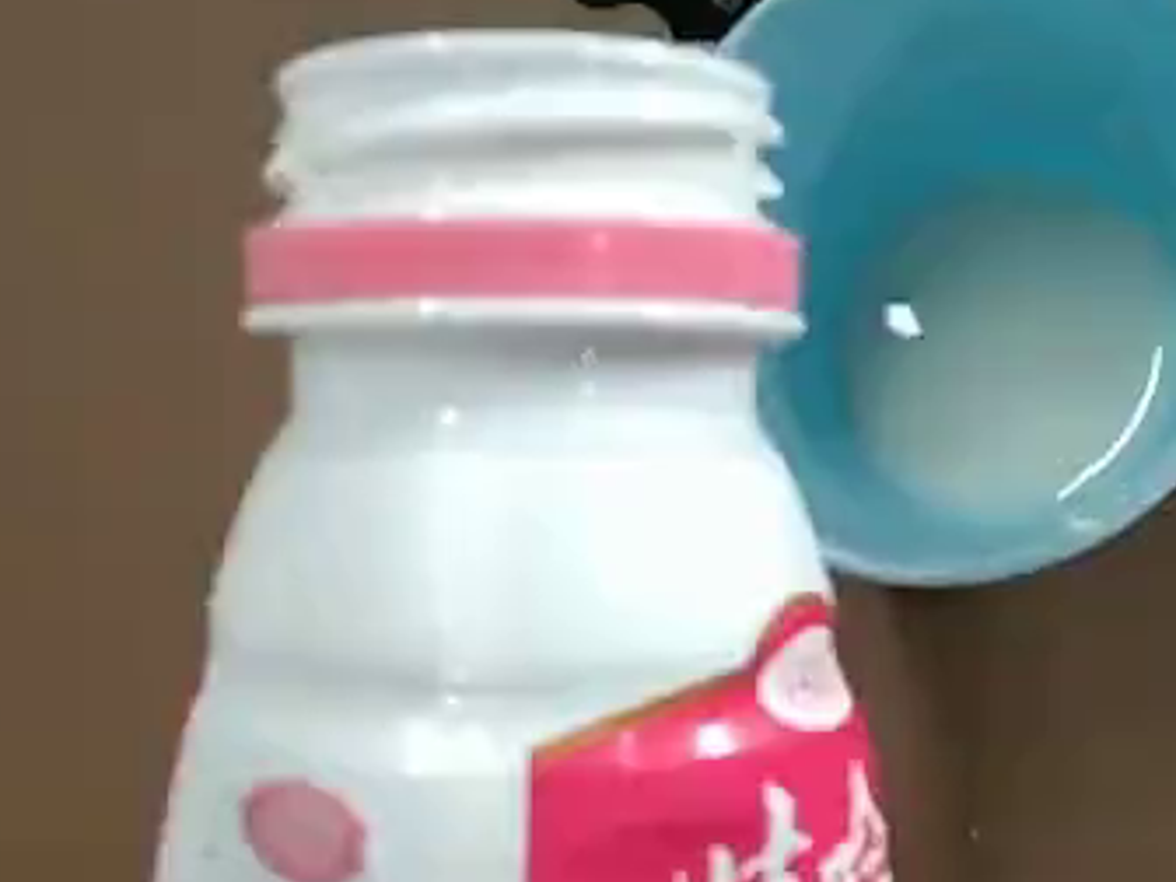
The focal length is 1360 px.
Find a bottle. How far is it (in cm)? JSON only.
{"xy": [516, 834], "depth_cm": 8.3}
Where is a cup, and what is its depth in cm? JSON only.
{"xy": [1023, 292], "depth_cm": 22.5}
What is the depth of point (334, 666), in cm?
8.9
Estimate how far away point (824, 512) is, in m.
0.202
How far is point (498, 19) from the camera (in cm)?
26.8
